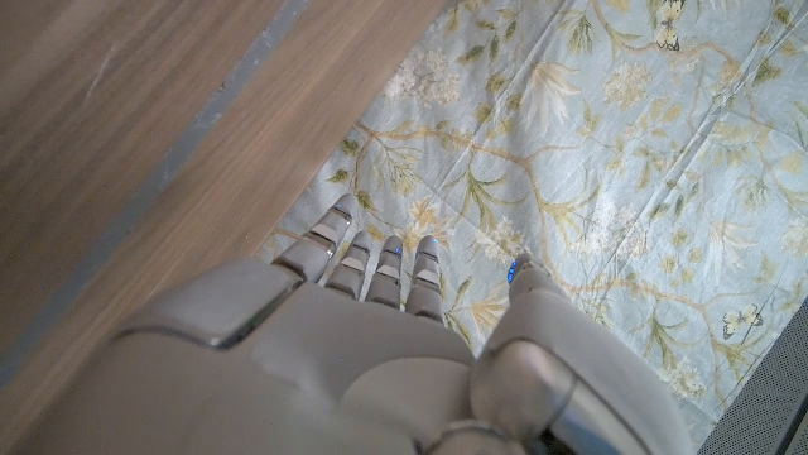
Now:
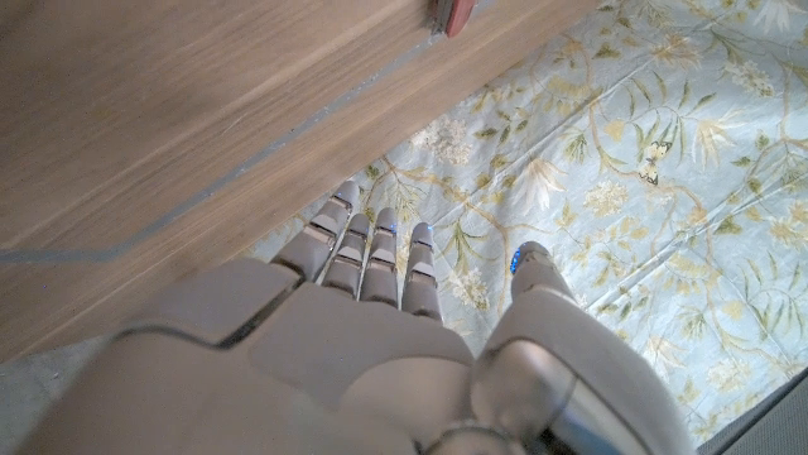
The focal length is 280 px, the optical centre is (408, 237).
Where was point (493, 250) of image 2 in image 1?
[517, 191]
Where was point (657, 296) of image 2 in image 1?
[708, 177]
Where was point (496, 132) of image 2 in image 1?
[483, 48]
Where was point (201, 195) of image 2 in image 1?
[111, 236]
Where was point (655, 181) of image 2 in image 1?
[677, 46]
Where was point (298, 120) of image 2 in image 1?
[227, 63]
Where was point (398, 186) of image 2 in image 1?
[386, 153]
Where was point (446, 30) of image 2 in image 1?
out of view
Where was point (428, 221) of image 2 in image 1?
[434, 185]
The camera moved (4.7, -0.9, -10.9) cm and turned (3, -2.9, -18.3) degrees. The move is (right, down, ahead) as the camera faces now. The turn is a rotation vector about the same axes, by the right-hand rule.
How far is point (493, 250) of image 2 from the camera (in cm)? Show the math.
Match in image 1: (517, 191)
Lens distortion: small
Without the rotation = (517, 191) rotated by (-3, 2.9, 18.3) degrees = (540, 244)
Parallax in x = 540 − 493 = 47 px
Pixels from centre = 540 − 408 = 132 px
Depth = (focal length × move right − pixels from centre × move ahead) / parallax = (280 × 4.7 − 132 × (-10.9)) / 47 = (1316 − (-1438.8)) / 47 = 2754.8 / 47 = 58.6 cm
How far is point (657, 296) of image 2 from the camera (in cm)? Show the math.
Match in image 1: (708, 177)
Lens distortion: small
Without the rotation = (708, 177) rotated by (-3, 2.9, 18.3) degrees = (741, 294)
Parallax in x = 741 − 657 = 84 px
Pixels from centre = 741 − 408 = 333 px
Depth = (focal length × move right − pixels from centre × move ahead) / parallax = (280 × 4.7 − 333 × (-10.9)) / 84 = (1316 − (-3629.7)) / 84 = 4945.7 / 84 = 58.9 cm
